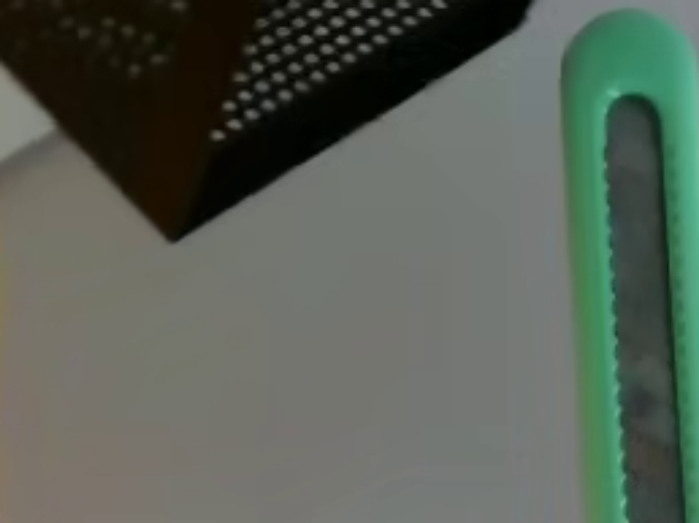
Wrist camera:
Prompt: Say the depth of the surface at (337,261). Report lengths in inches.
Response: 16.5

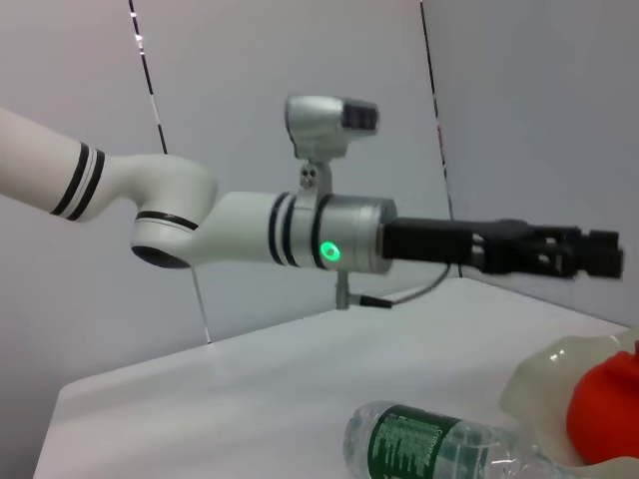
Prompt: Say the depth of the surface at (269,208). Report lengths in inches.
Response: 18.8

